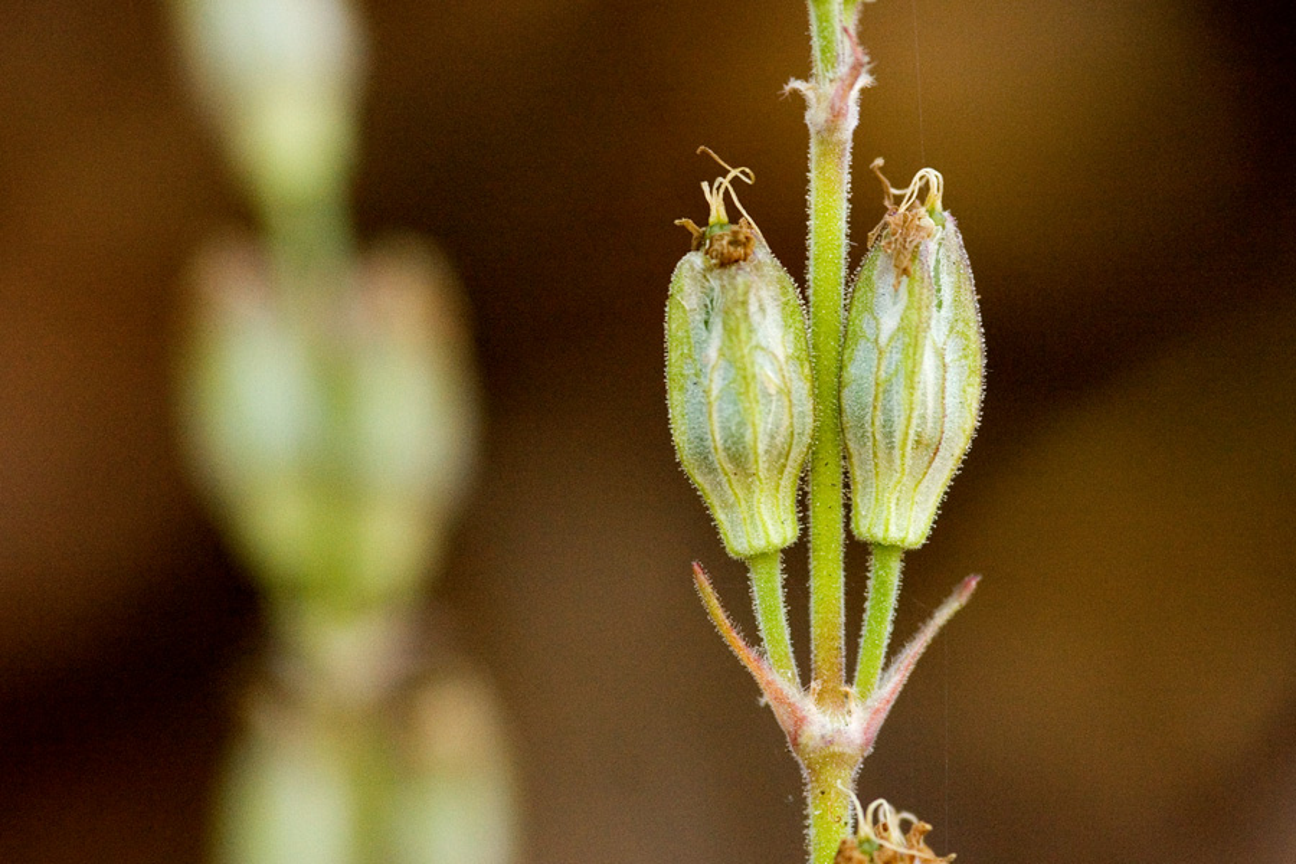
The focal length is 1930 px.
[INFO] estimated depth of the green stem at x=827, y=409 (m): 0.070
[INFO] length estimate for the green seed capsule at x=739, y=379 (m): 0.014
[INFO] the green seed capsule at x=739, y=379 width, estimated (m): 0.005
